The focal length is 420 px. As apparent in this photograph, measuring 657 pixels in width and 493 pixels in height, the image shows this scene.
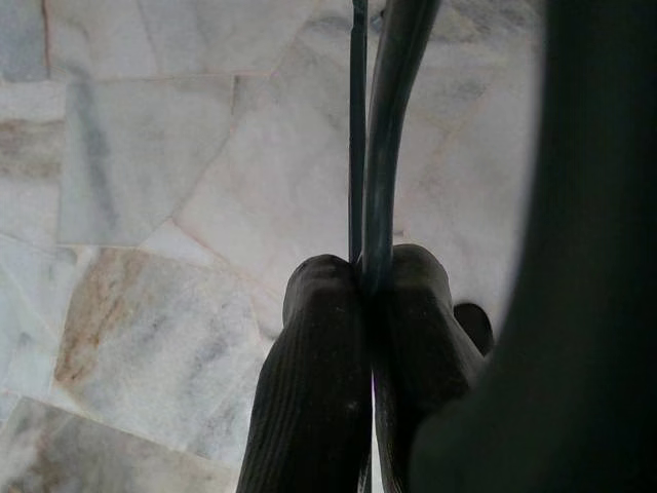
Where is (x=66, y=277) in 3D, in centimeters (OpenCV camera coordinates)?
(-49.7, 5.9, 79.2)

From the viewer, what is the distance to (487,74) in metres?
0.661

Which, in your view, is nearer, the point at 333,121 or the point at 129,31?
the point at 333,121

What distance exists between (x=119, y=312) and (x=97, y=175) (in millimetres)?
266

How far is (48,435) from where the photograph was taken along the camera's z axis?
78.4 centimetres

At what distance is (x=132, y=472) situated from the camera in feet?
2.451

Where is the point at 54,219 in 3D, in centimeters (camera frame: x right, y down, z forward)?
(-52.6, -5.4, 80.4)

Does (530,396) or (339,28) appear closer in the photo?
(530,396)

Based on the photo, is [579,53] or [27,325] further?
[27,325]

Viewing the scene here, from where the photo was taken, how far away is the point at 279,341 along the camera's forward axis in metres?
0.069

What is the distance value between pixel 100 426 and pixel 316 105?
0.703 metres

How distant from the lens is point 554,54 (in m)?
0.080

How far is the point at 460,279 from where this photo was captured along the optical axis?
646 mm

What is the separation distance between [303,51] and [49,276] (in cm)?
63.9

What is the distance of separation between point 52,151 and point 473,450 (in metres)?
0.960

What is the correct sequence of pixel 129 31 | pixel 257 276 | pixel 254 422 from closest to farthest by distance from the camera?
pixel 254 422
pixel 257 276
pixel 129 31

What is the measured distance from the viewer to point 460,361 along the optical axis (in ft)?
0.223

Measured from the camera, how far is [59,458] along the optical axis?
30.64 inches

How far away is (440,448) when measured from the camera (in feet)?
0.216

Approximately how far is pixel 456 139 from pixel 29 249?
2.700 feet

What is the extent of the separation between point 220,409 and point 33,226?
0.515 meters

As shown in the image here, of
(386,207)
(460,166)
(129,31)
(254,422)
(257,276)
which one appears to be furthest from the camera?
(129,31)

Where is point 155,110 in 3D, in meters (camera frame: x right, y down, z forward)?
(-0.318, -0.255, 0.772)
